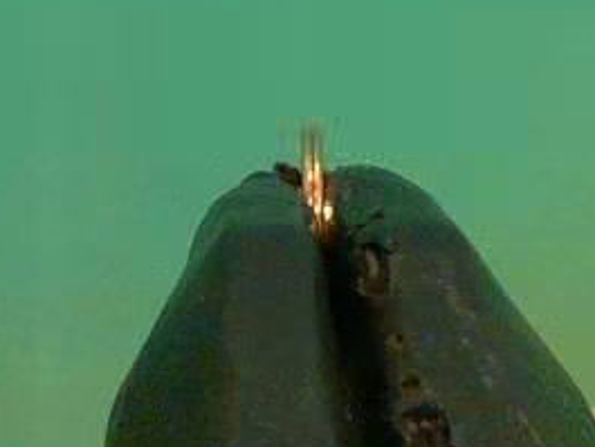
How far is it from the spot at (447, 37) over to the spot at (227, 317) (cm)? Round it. From the spot at (447, 37) to the spot at (227, 317) it is 8 centimeters.
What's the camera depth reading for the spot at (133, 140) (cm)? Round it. In camera coordinates, the spot at (133, 140) has a depth of 16 centimeters.
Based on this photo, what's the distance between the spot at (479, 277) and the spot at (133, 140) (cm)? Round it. The distance from the spot at (479, 277) to the spot at (133, 140) is 10 centimeters.
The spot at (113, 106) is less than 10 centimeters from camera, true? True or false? False
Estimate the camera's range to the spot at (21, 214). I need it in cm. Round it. In this image, the depth of the spot at (21, 214) is roughly 18 centimeters.
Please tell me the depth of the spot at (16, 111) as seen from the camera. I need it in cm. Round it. The distance from the camera to the spot at (16, 111) comes out to 17 centimeters.
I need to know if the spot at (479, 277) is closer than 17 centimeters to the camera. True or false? True
